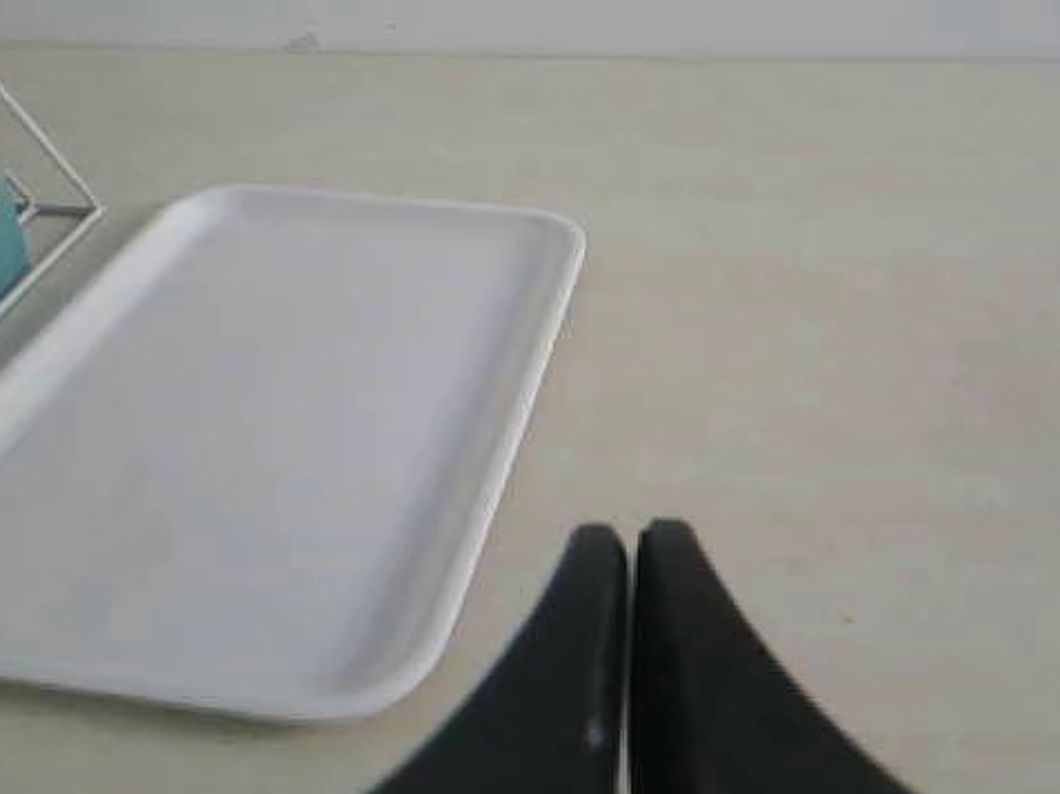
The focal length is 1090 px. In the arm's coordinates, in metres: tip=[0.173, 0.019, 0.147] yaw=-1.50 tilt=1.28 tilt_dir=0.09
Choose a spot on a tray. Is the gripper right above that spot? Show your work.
Tray: pixel (225, 443)
Going straight down, the gripper lands: below the picture
Error right in the picture: about -0.147 m
Error up in the picture: about 0.200 m
Picture right, in the arm's axes = (cos(yaw), sin(yaw)) = (cos(-1.50), sin(-1.50)) = (0.071, -0.997)
Picture up, in the arm's axes = (-sin(yaw), cos(yaw)) = (0.997, 0.071)
Move = error right * picture right + error up * picture up = -0.147 * (0.071, -0.997) + 0.200 * (0.997, 0.071) = (0.189, 0.161) m
Target = tip + move = (0.173, 0.019) + (0.189, 0.161) = (0.362, 0.180) m
Distance to move = sqrt(0.189^2 + 0.161^2) = 0.248 m
Lined up (within 0.02 m)? 0.248 >= 0.02, so no
